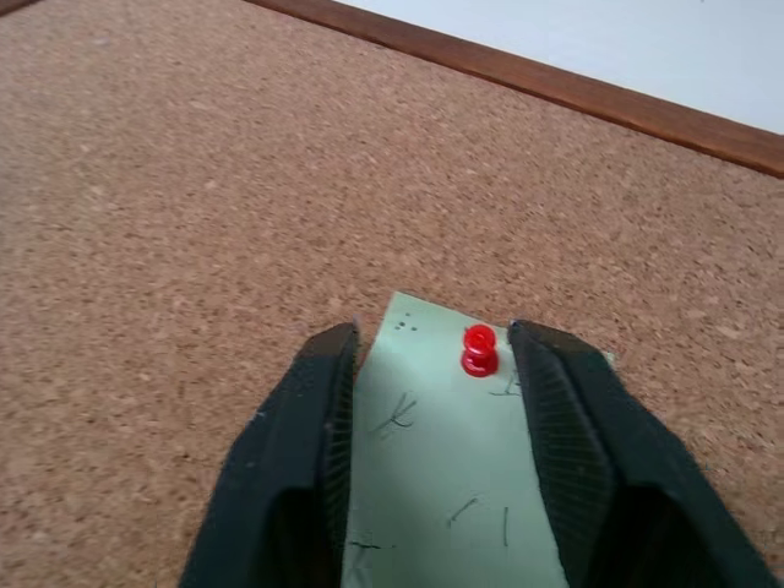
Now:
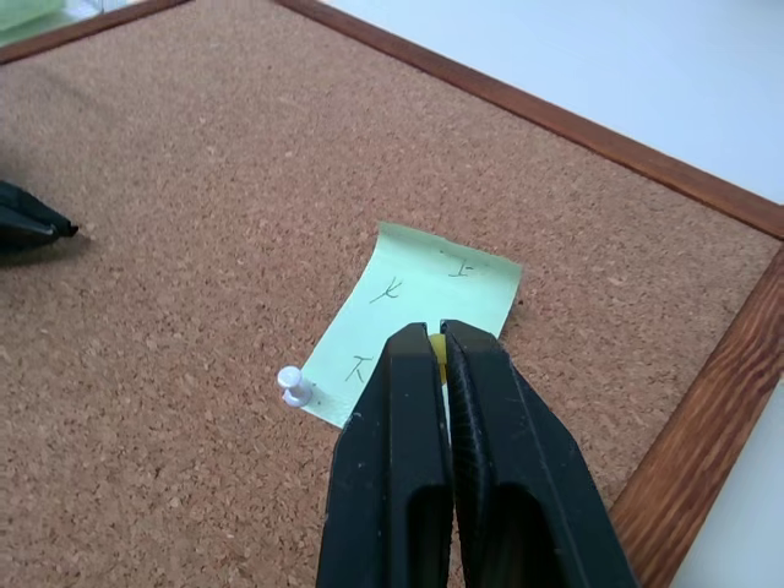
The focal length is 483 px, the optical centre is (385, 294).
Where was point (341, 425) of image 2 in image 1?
out of view
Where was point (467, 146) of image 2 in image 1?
[463, 142]
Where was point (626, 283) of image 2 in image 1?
[747, 333]
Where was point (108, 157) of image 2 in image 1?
out of view
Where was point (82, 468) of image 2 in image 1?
out of view
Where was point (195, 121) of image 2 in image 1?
[74, 151]
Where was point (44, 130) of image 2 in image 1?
out of view
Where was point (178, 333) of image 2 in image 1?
[42, 531]
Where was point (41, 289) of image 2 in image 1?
out of view
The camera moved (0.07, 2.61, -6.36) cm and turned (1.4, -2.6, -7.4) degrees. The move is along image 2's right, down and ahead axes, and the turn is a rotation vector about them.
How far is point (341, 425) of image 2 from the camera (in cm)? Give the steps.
Same point in image 1: out of view, so can't triangulate
Depth: about 13.7 cm
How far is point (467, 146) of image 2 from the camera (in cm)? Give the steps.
Same point in image 1: (463, 142)
Lens distortion: small
Without the rotation = (463, 142) rotated by (-1.4, 2.6, 7.4) degrees = (503, 166)
Disparity in x = 503 - 467 = 36 px
Pixels from centre = 503 - 385 = 118 px
Depth = (focal length * move right - pixels from centre * move ahead) / disparity = (483 * 0.07 - 118 * (-6.36)) / 36 = (33.81 - (-750.48)) / 36 = 784.29 / 36 = 21.8 cm
